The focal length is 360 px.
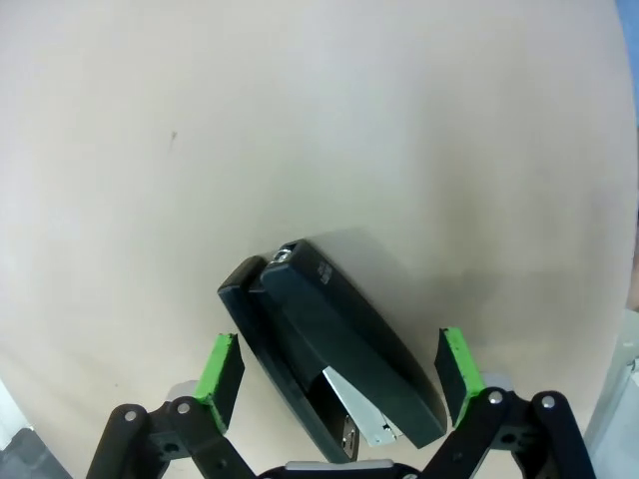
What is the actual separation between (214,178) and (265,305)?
2.40 inches

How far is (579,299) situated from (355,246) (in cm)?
10.9

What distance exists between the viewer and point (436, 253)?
143 mm

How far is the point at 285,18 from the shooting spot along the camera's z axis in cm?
12.3

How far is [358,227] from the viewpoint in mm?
146

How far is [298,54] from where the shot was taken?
0.419ft

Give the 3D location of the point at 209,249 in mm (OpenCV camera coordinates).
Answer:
(-53, 2, 164)

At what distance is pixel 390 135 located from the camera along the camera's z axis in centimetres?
13.2

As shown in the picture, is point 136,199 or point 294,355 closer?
point 294,355

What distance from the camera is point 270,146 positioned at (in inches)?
5.61

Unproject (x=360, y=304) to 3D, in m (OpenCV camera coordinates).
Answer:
(0.015, 0.023, 0.136)

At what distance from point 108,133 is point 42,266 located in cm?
12.1

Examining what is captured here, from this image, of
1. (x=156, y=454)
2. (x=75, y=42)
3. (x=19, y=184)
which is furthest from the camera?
(x=19, y=184)

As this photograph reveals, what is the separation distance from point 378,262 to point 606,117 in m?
0.119

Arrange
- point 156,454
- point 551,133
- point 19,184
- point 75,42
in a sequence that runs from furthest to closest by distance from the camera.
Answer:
point 19,184 → point 75,42 → point 551,133 → point 156,454

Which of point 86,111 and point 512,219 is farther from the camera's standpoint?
point 86,111

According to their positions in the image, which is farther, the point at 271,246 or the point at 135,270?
the point at 135,270

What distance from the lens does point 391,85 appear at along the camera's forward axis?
0.125 meters

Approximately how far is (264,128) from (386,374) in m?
0.110

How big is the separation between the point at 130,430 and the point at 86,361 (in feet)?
0.614

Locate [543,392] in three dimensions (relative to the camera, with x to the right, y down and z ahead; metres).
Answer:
(0.068, 0.045, 0.089)

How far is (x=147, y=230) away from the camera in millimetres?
168

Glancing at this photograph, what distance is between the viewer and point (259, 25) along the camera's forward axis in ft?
0.413
